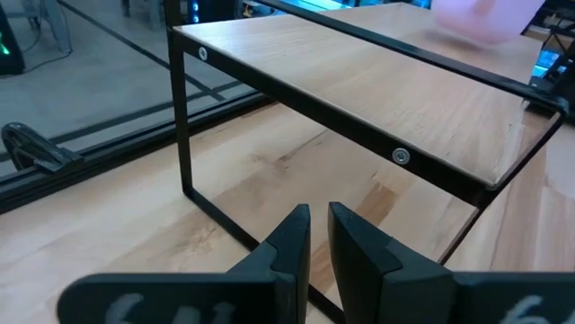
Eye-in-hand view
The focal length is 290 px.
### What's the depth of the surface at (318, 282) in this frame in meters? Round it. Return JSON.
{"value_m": 0.23}

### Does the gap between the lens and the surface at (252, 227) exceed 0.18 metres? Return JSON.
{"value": true}

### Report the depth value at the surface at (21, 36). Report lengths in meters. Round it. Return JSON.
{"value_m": 2.24}

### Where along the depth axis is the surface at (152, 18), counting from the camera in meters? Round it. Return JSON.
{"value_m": 2.91}

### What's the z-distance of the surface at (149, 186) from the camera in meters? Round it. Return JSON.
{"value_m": 0.27}

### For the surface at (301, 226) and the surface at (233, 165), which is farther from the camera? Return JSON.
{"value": "surface at (233, 165)"}

